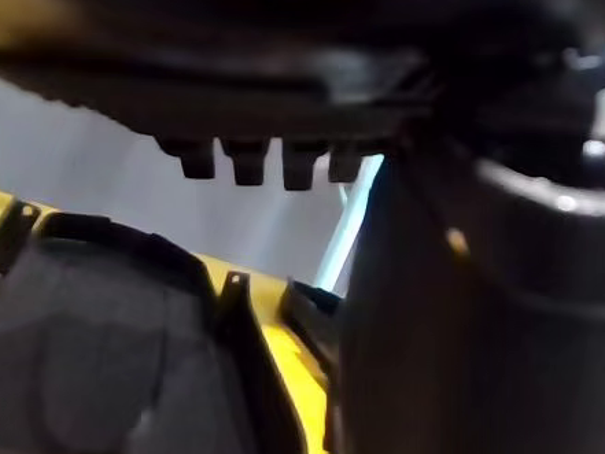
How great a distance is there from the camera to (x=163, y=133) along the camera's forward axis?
70mm

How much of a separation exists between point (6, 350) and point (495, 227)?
182mm

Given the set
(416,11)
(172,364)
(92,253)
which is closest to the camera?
(416,11)

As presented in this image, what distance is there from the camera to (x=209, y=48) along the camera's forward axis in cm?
4.9

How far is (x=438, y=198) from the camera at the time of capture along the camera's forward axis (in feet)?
0.170

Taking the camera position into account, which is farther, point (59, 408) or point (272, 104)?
point (59, 408)

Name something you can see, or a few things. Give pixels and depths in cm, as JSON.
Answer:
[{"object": "hollow black housing", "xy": [74, 394], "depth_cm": 15.0}]

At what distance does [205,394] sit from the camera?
175 millimetres

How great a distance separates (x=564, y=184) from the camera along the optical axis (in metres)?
0.046

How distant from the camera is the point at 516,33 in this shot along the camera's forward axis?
0.049m

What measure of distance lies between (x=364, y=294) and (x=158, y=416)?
0.421 ft

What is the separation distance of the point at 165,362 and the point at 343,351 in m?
0.146

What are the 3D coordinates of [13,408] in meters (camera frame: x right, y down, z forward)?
(-0.095, 0.060, 0.130)

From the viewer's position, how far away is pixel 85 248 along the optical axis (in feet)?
0.939

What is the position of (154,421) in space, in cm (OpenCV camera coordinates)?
(-5.5, 7.2, 15.2)

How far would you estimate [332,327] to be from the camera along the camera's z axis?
319mm

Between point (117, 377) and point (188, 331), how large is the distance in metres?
0.052
